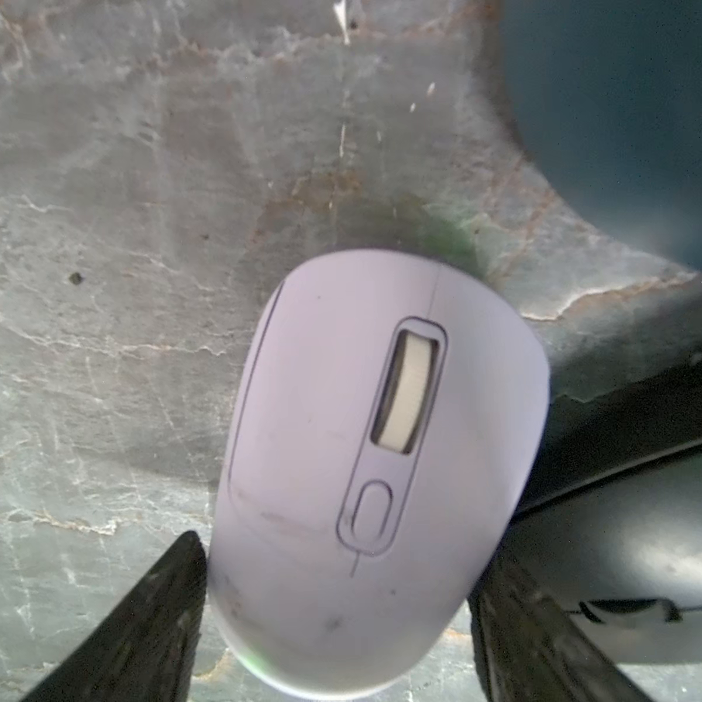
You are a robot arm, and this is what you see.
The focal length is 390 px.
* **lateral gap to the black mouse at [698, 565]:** Right 69 mm.
